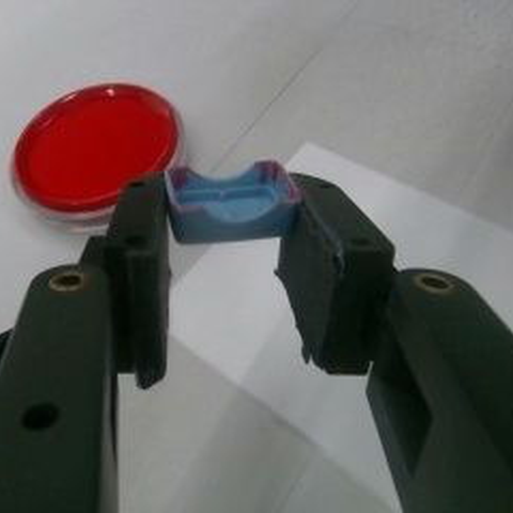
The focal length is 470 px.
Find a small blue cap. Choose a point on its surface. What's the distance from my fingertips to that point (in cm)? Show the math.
Where the fingertips would meet: at (215, 236), depth ≈ 10.8 cm
Small blue cap: at (223, 210), depth ≈ 8.3 cm
Ahead = object depth − fingertip depth = 8.3 − 10.8 = -2.5 cm
Right of the fingertips ≈ 0.0 cm
Down from the fingertips ≈ -0.4 cm
Distance = √(ahead² + right² + down²) = √((-2.5)² + 0.0² + (-0.4)²) = 2.5 cm
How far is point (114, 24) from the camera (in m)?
0.281
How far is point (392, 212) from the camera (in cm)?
17.9
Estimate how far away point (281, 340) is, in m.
0.159
